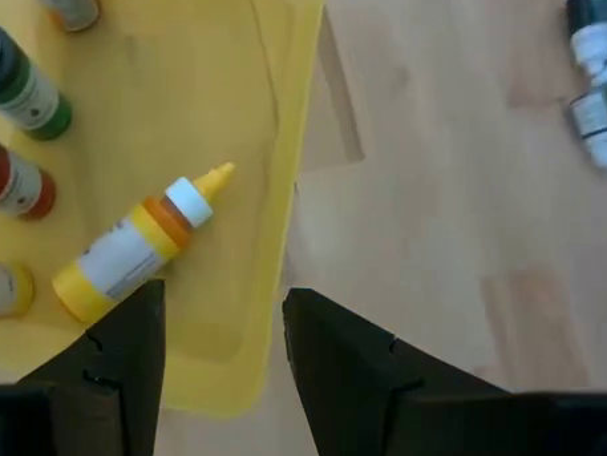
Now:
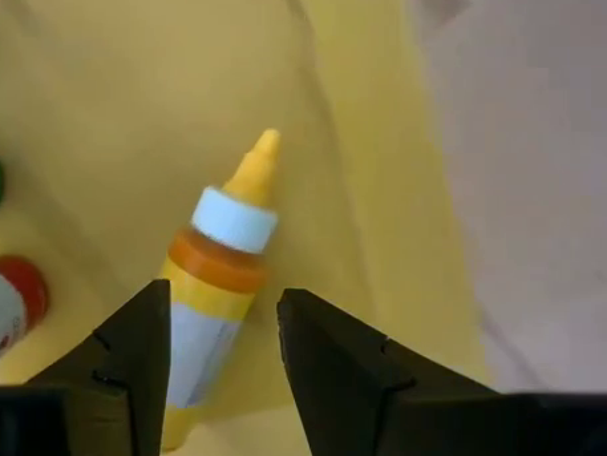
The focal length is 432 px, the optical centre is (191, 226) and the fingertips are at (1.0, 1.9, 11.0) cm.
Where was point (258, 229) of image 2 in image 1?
[201, 213]
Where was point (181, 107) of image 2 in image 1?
[190, 132]
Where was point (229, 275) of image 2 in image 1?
[175, 230]
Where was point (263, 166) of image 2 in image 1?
[217, 180]
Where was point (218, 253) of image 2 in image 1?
[175, 215]
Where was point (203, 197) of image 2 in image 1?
[178, 181]
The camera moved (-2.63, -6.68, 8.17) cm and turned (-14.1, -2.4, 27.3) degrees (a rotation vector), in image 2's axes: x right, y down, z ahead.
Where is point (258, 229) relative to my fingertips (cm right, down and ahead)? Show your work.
In image 1: (201, 213)
Lens distortion: small
Without the rotation = (201, 213) rotated by (14.1, 2.4, -27.3) degrees = (186, 100)
Disparity in y = 100 − 229 = -129 px
Pixels from centre = 100 − 226 = -126 px
Depth = (focal length × move down − pixels from centre × move ahead) / disparity = (432 × (-6.68) − (-126) × 8.17) / (-129) = (-2885.76 − (-1029.42)) / (-129) = -1856.34 / (-129) = 14.4 cm
Right of the camera = (x − centre x) × depth / focal length = (258 − 191) × 14.4 / 432 = 2.2 cm
Down from the camera = (y − centre y) × depth / focal length = (229 − 226) × 14.4 / 432 = 0.1 cm
Offset = (right, down, depth) − fingertips = (2.2, 0.1, 14.4) − (1.0, 1.9, 11.0) = (1.2, -1.8, 3.4) cm
Between the fingers? no
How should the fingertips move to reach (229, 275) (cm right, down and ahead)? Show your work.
In image 1: (175, 230)
Lens distortion: small
Without the rotation = (175, 230) rotated by (14.1, 2.4, -27.3) degrees = (171, 129)
Disparity in y = 129 − 275 = -146 px
Pixels from centre = 129 − 226 = -97 px
Depth = (focal length × move down − pixels from centre × move ahead) / disparity = (432 × (-6.68) − (-97) × 8.17) / (-146) = (-2885.76 − (-792.49)) / (-146) = -2093.27 / (-146) = 14.3 cm
Right of the camera = (x − centre x) × depth / focal length = (229 − 191) × 14.3 / 432 = 1.3 cm
Down from the camera = (y − centre y) × depth / focal length = (275 − 226) × 14.3 / 432 = 1.6 cm
Offset = (right, down, depth) − fingertips = (1.3, 1.6, 14.3) − (1.0, 1.9, 11.0) = (0.3, -0.3, 3.3) cm
Between the fingers? no
